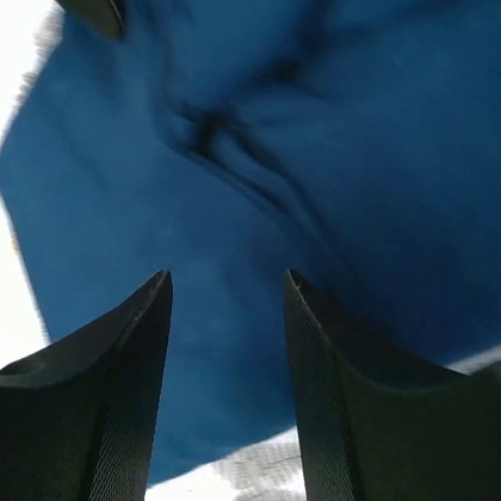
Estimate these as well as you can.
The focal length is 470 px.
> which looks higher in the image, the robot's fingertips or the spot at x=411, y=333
The robot's fingertips are higher in the image.
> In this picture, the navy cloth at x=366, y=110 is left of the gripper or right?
Should be right.
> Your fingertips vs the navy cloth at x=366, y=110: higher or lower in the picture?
In the picture, the fingertips appear lower than the navy cloth at x=366, y=110.
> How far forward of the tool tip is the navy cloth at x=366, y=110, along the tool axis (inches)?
About 1.2 in, forward only.
